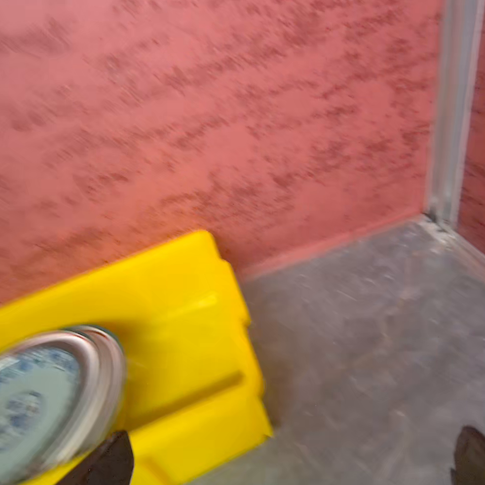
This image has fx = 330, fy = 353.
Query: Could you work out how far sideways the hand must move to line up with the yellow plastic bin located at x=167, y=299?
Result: Left 6.6 inches
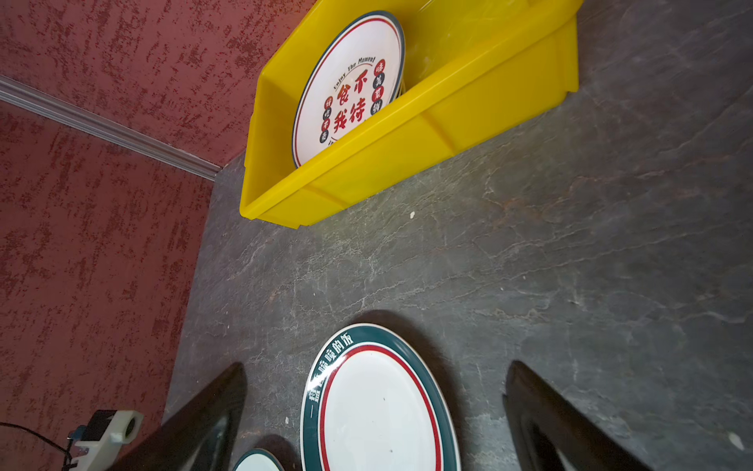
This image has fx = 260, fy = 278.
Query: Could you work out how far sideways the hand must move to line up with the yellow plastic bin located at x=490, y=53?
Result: Right 2.7 inches
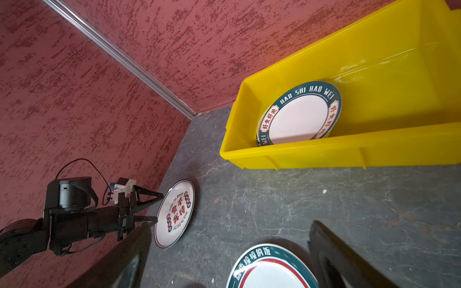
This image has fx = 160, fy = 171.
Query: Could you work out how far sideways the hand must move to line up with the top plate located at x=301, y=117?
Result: Right 6.1 inches
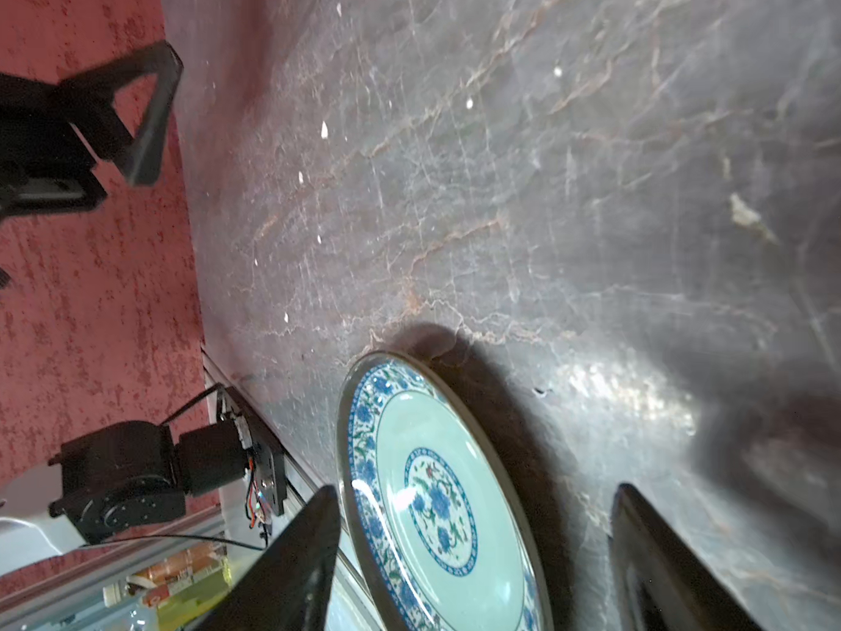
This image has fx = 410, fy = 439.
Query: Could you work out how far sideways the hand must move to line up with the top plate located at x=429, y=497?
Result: Left 0.8 inches
